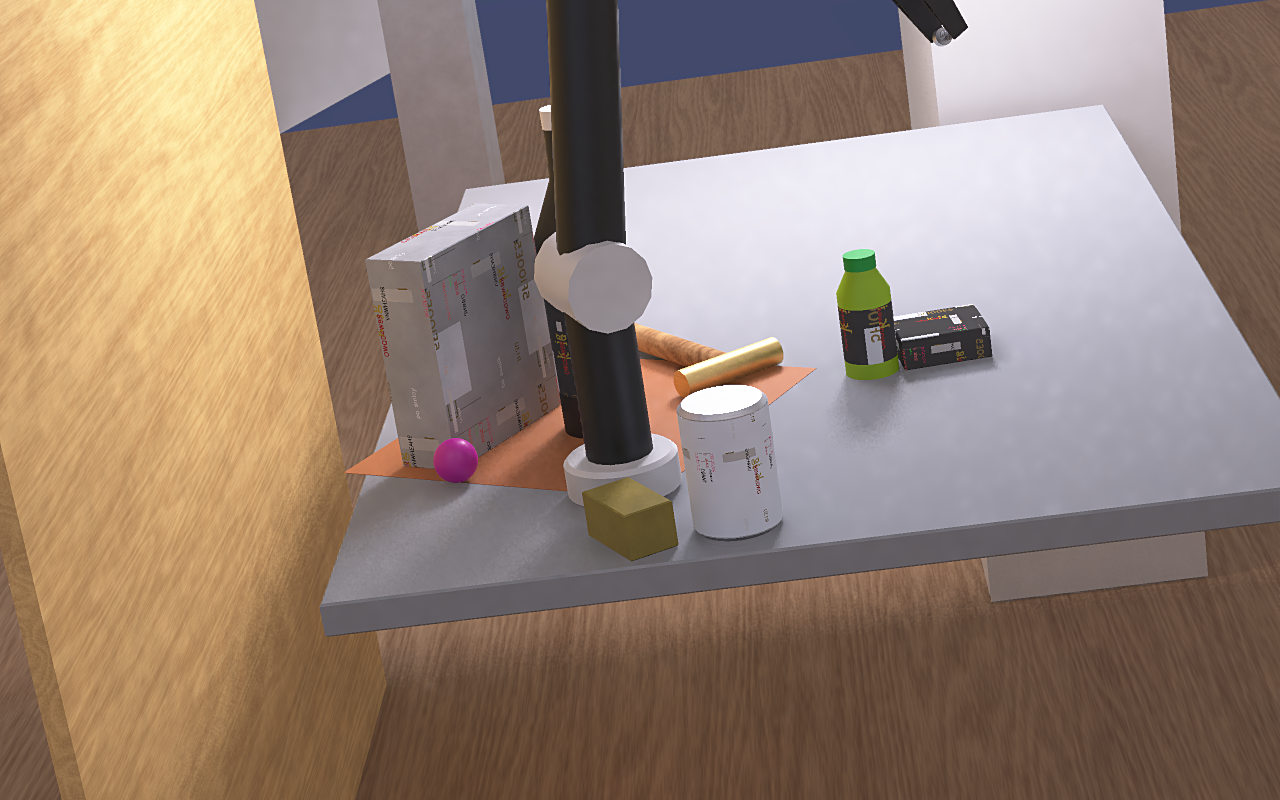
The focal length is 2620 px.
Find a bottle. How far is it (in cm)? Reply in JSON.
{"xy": [866, 318], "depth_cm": 240.9}
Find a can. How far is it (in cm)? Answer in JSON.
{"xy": [730, 462], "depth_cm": 208.6}
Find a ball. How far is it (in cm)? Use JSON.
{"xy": [455, 460], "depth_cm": 230.6}
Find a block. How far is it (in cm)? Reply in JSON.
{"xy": [630, 518], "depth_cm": 209.3}
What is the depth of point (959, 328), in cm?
243.8
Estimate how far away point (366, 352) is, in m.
5.01
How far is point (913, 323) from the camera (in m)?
2.47
